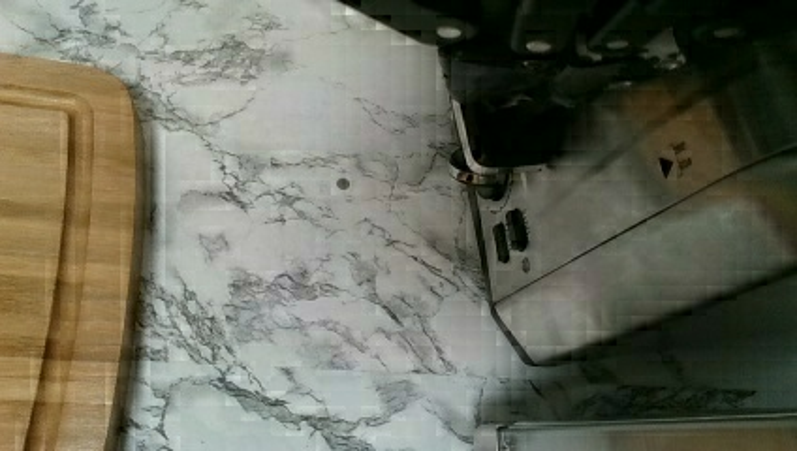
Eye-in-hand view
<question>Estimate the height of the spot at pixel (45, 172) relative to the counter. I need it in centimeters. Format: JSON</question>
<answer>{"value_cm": 1.8}</answer>
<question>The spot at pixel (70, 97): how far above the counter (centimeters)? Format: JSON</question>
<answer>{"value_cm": 1.9}</answer>
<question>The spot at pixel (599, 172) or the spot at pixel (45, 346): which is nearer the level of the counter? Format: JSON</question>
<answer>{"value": "spot at pixel (45, 346)"}</answer>
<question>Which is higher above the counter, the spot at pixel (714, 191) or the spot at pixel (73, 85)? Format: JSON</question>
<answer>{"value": "spot at pixel (714, 191)"}</answer>
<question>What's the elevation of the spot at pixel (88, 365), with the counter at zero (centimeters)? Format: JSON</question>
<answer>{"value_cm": 1.8}</answer>
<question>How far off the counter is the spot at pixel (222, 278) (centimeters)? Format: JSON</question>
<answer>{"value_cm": 0.0}</answer>
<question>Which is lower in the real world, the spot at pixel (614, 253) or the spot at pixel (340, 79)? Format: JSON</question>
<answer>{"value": "spot at pixel (340, 79)"}</answer>
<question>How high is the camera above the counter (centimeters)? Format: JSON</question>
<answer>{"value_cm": 25.3}</answer>
